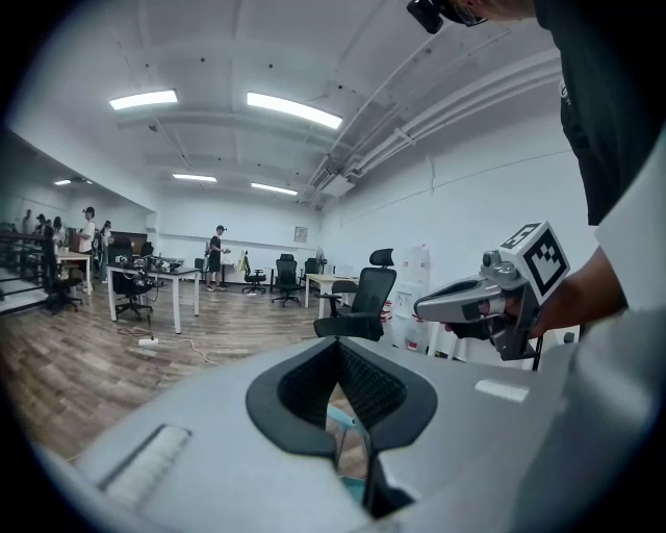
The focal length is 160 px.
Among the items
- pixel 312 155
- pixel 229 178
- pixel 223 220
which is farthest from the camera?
pixel 223 220

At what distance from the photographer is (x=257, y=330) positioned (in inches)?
78.97

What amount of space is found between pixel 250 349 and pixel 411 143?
128.91 inches

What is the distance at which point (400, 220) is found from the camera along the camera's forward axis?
7.811ft

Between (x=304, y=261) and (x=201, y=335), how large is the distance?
170.42 inches

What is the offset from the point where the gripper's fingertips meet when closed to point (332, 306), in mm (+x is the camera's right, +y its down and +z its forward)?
(-24, 385, 1513)

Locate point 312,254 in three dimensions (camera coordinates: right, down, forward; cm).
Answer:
(-79.3, -40.1, 577.8)

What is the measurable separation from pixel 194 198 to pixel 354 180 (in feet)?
16.54

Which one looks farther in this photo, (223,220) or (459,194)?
(223,220)

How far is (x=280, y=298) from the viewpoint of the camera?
349.9 centimetres

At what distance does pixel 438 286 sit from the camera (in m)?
1.73

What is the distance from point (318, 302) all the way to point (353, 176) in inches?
125.95

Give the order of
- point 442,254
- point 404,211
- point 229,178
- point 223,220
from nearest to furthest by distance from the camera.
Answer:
point 442,254 < point 404,211 < point 229,178 < point 223,220

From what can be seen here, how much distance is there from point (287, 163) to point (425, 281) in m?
4.00

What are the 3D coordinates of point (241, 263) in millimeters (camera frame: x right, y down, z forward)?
(-2577, -38, 4021)

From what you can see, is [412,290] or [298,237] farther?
[298,237]

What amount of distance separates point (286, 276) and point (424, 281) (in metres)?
2.90

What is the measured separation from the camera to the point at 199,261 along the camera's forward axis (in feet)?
12.82

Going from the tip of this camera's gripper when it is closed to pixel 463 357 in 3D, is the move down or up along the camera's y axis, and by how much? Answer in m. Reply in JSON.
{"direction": "down", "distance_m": 0.960}

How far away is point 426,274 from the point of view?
1.83 meters

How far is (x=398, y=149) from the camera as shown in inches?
76.68

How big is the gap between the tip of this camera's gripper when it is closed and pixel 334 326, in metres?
1.38

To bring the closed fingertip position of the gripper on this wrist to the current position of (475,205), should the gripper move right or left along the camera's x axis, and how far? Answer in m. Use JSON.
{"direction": "right", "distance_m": 1.563}

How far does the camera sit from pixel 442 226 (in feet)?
5.62

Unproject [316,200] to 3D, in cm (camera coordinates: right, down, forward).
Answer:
(-60.1, -228.1, 524.4)

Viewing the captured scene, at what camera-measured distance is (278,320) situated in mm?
2501
